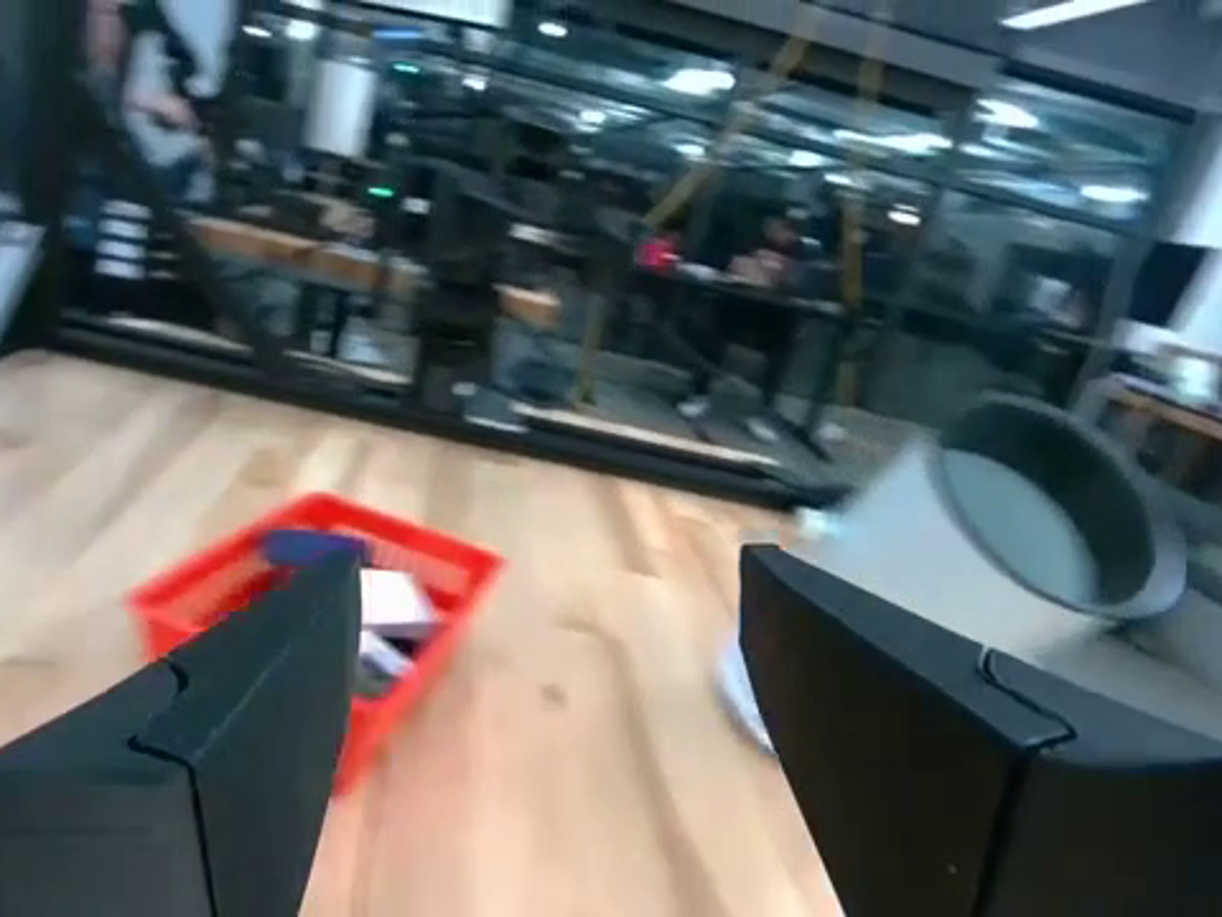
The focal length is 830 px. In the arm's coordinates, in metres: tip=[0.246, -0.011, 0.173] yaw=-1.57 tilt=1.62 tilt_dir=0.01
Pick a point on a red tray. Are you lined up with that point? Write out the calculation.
Red tray: pixel (207, 587)
Where the gripper would land if lowered straight down: below the image
Offset right in the image ≈ -0.104 m
Offset up in the image ≈ 0.217 m
Image right, in the arm's axes = (cos(yaw), sin(yaw)) = (cos(-1.57), sin(-1.57)) = (0.001, -1.000)
Image up, in the arm's axes = (-sin(yaw), cos(yaw)) = (1.000, 0.001)
Move = offset right × image right + offset up × image up = -0.104 × (0.001, -1.000) + 0.217 × (1.000, 0.001) = (0.217, 0.104) m
Target = tip + move = (0.246, -0.011) + (0.217, 0.104) = (0.463, 0.093) m
Length of the move = √(0.217² + 0.104²) = 0.241 m
Lined up (within 0.02 m)? 0.241 ≥ 0.02, so no
